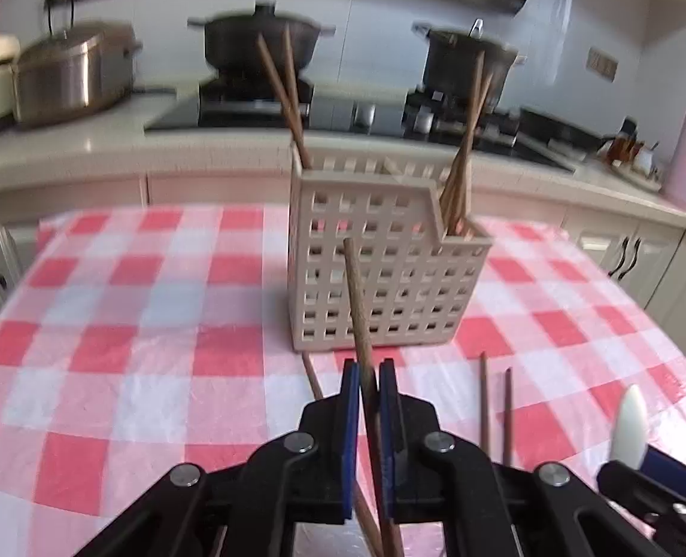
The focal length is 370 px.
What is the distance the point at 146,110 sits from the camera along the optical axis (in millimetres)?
610

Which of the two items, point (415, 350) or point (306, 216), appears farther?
point (415, 350)

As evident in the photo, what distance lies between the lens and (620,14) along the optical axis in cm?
83.4

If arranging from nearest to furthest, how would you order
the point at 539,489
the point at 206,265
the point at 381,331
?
the point at 539,489
the point at 381,331
the point at 206,265

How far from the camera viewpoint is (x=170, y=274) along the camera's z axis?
0.351m

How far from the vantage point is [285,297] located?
13.57 inches

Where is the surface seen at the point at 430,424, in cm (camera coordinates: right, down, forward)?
(2.2, 3.8, 8.8)

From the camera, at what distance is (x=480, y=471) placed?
0.066 m

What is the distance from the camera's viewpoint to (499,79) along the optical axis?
66.6 centimetres

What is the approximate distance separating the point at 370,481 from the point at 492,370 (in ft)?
0.497

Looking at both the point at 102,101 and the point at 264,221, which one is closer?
the point at 264,221

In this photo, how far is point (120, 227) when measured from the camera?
1.375 ft

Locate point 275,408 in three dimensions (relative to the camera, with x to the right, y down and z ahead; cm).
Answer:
(-4.7, 9.0, 24.1)

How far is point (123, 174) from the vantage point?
41.8 cm

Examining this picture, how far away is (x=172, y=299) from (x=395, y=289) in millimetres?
206

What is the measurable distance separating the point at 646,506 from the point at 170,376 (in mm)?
300

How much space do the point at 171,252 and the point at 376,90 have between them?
81.3cm

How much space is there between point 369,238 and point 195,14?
94.1cm

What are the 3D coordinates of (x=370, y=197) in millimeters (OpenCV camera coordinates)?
(16, -49, 217)

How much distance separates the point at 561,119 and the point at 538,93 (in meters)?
0.155

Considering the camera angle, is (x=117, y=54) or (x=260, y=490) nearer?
(x=260, y=490)

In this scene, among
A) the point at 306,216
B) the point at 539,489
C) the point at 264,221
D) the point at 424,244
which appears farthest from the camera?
the point at 264,221

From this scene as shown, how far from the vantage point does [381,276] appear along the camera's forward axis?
10.15 inches
